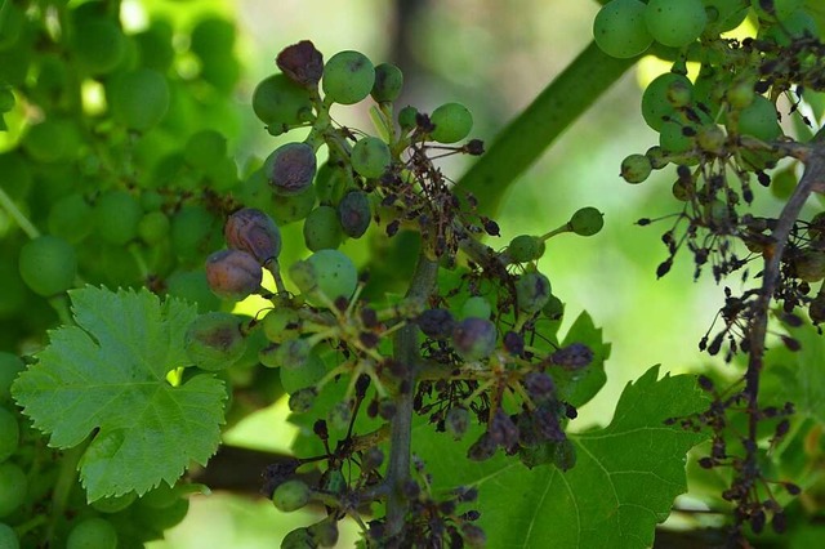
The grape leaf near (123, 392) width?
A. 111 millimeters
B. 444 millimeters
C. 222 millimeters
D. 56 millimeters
D
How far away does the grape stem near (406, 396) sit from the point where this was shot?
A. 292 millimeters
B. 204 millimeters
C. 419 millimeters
C
